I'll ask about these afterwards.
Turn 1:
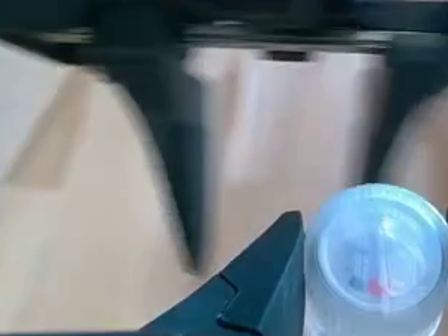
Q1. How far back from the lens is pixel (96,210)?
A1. about 304 mm

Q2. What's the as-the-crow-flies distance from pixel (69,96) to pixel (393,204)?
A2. about 284 mm

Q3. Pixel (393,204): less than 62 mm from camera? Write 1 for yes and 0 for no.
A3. 0

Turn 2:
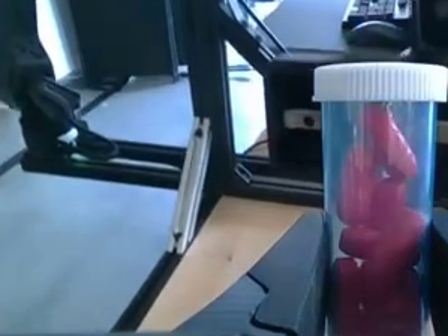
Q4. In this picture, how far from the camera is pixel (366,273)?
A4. about 90 mm

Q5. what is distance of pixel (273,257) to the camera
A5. about 81 mm

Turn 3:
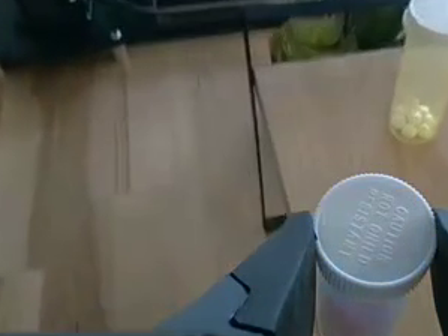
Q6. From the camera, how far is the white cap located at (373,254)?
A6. about 92 mm

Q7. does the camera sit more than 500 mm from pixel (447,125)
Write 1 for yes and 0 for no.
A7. 0

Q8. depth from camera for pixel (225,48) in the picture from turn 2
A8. about 529 mm

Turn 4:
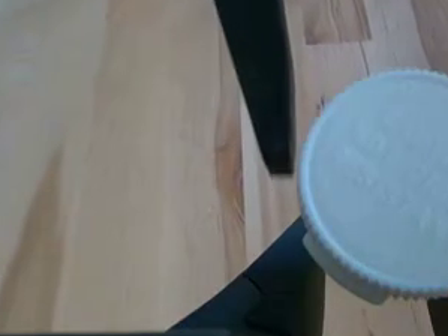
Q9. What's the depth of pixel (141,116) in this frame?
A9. about 305 mm

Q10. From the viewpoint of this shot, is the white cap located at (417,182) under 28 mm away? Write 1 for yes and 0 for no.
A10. 0

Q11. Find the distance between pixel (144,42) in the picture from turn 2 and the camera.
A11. about 3251 mm

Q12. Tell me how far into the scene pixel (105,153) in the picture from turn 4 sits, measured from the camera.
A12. about 298 mm

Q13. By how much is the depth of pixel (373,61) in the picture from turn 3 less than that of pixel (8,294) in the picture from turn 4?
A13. 36 mm

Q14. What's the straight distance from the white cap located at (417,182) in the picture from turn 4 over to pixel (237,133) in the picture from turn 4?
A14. about 234 mm

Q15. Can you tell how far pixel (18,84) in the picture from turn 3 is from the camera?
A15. about 467 mm

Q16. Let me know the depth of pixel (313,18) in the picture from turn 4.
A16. about 319 mm

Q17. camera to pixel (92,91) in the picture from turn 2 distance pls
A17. about 3375 mm

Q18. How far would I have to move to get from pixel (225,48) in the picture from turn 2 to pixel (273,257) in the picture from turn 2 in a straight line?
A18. about 470 mm

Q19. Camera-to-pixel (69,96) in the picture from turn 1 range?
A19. about 343 mm

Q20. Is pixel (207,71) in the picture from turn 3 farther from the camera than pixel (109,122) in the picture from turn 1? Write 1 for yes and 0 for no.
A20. 1

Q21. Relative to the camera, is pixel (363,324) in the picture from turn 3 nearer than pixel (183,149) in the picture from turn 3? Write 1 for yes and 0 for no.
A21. 1

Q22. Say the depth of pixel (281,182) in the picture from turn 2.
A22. about 615 mm

